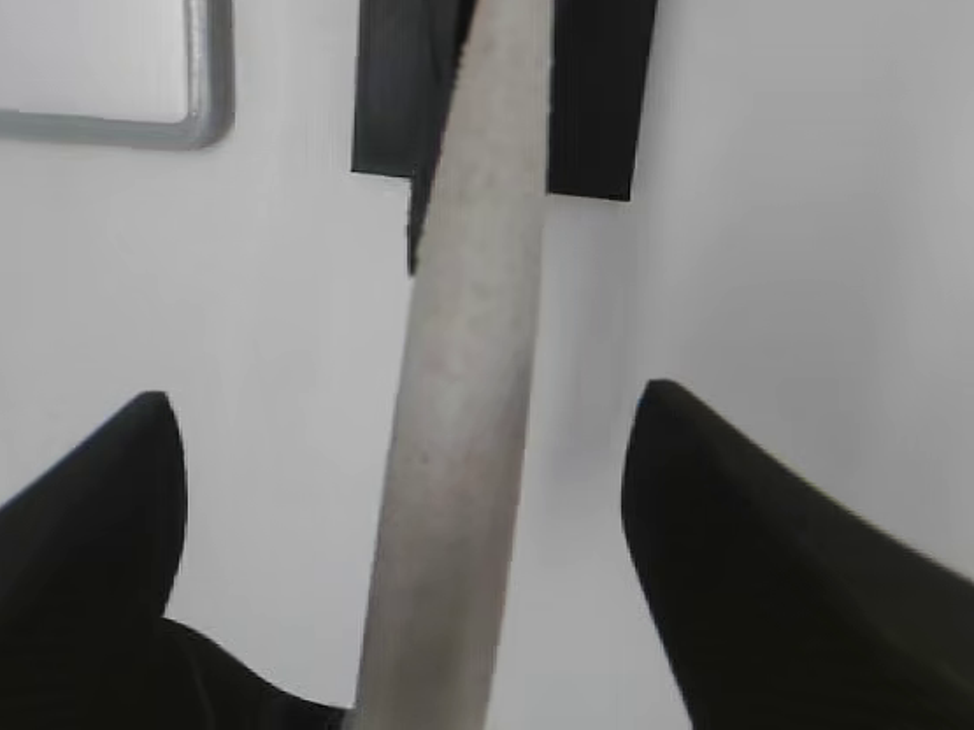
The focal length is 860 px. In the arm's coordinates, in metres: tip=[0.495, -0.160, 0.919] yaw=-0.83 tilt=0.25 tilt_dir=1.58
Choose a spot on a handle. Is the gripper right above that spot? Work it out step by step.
Handle: pixel (464, 325)
Spot straight below the gripper: (407, 456)
Offset right in the image ≈ 0.009 m
Offset up in the image ≈ 0.023 m
Image right, in the arm's axes = (cos(yaw), sin(yaw)) = (cos(-0.83), sin(-0.83)) = (0.675, -0.738)
Image up, in the arm's axes = (-sin(yaw), cos(yaw)) = (0.738, 0.675)
Move = offset right × image right + offset up × image up = 0.009 × (0.675, -0.738) + 0.023 × (0.738, 0.675) = (0.023, 0.009) m
Target = tip + move = (0.495, -0.160) + (0.023, 0.009) = (0.518, -0.151) m
Distance to move = √(0.023² + 0.009²) = 0.025 m
Lined up (within 0.02 m)? 0.025 ≥ 0.02, so no
